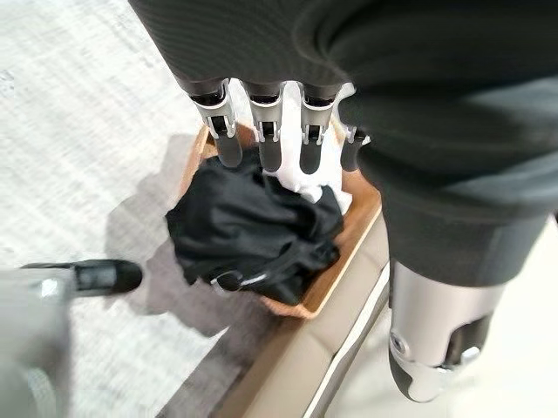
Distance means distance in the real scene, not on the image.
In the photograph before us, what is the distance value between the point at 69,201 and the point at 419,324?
647 millimetres

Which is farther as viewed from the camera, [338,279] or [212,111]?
[338,279]

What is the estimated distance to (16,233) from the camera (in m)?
0.48

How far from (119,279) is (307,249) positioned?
36.6cm

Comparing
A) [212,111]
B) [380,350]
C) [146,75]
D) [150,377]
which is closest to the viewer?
[212,111]

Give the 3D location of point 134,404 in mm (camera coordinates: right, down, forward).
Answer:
(-291, 351, 522)

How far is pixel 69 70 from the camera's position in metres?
0.56

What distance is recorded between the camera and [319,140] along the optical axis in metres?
0.16

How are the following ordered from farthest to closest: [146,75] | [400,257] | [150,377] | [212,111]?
[146,75] > [150,377] > [212,111] > [400,257]

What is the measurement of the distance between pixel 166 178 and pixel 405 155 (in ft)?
2.11

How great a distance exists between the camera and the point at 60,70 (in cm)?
55.3

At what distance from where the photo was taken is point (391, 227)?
0.07 m

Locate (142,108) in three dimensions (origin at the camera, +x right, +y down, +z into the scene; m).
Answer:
(-0.326, -0.266, 0.620)

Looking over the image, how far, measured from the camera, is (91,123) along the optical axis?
566 millimetres

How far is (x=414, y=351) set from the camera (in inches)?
2.97

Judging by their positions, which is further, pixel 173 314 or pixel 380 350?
pixel 173 314

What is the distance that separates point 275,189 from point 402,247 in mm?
411

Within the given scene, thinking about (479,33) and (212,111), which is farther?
(212,111)

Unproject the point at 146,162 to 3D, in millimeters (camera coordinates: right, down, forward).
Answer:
(-311, -138, 606)

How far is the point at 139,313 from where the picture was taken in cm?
55.1

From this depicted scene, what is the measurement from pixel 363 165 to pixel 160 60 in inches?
30.43

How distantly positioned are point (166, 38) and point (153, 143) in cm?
62.4

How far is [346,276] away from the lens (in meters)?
0.54
